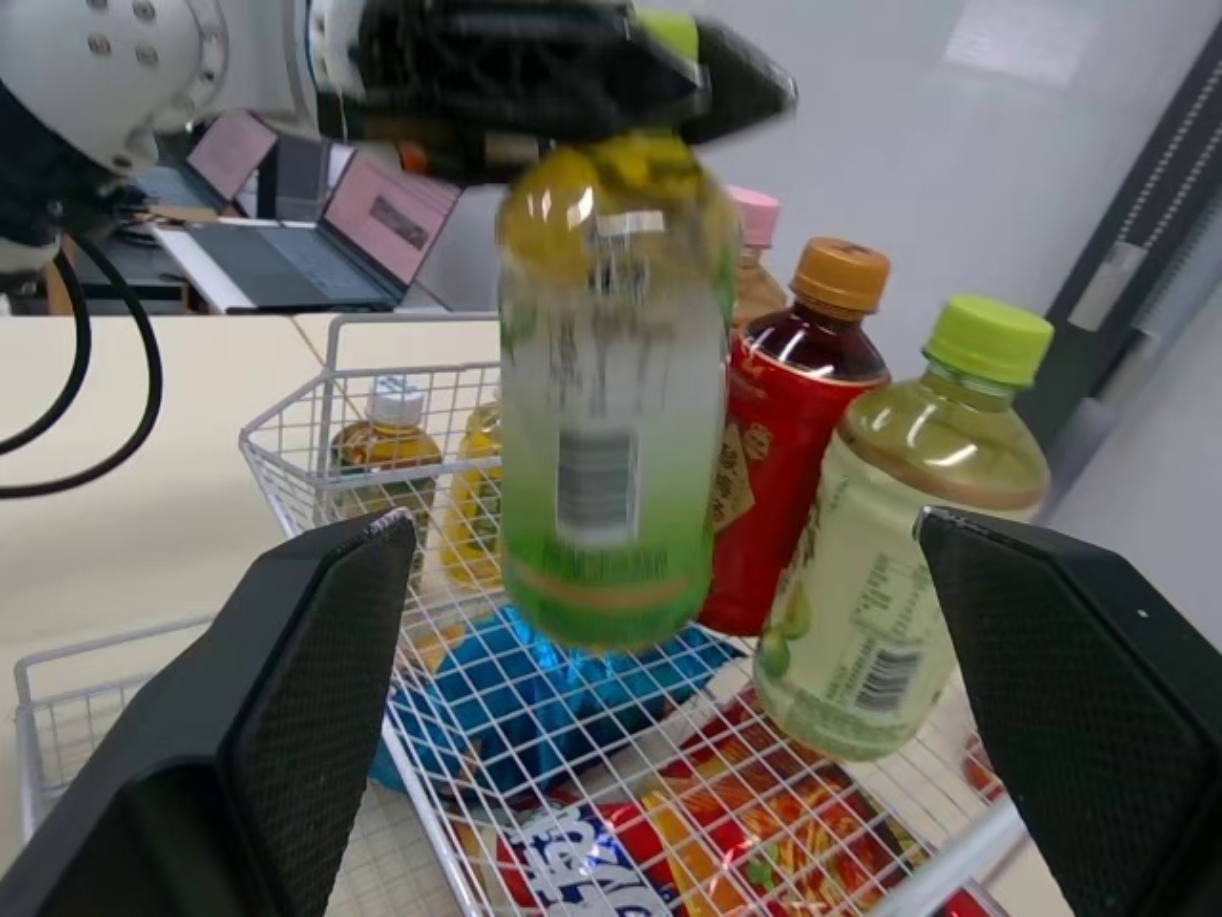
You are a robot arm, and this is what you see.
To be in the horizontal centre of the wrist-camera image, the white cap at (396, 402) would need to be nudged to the right.
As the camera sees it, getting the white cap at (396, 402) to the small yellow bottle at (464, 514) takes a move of 2.9 centimetres right, 6.4 centimetres down and 4.4 centimetres forward.
